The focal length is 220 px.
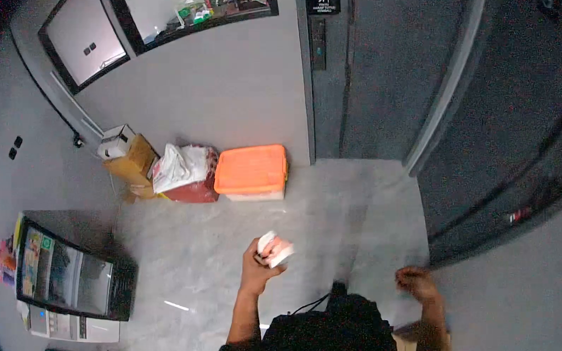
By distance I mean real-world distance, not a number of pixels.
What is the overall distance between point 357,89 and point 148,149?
1.57 meters

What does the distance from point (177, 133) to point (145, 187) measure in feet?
1.81

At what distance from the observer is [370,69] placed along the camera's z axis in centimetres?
102.3

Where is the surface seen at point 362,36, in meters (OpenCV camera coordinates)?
(0.386, -0.699, 0.854)

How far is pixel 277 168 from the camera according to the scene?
1475mm

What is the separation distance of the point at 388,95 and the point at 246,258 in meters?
1.20

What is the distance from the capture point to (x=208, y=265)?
161.5 centimetres

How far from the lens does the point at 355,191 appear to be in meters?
1.53

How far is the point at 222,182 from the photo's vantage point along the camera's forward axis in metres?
1.52

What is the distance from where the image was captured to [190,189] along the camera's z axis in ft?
4.76

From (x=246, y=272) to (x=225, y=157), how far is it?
3.955 ft

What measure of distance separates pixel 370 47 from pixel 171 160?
4.663 feet

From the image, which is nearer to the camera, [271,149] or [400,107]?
[400,107]

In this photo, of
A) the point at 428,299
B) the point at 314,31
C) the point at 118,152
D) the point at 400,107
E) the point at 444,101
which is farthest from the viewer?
the point at 118,152

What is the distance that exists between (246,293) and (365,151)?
4.776ft

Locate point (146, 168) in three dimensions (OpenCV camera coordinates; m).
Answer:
(-1.119, -0.080, 1.550)

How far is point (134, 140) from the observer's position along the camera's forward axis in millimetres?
1404

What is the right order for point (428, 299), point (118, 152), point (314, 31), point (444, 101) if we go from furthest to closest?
point (118, 152) > point (444, 101) > point (314, 31) > point (428, 299)

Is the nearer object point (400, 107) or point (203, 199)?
point (400, 107)

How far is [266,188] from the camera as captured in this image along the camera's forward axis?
1498mm

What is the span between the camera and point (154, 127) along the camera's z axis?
1.41 m

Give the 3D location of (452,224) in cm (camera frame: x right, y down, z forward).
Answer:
(80.4, 21.5, 76.6)
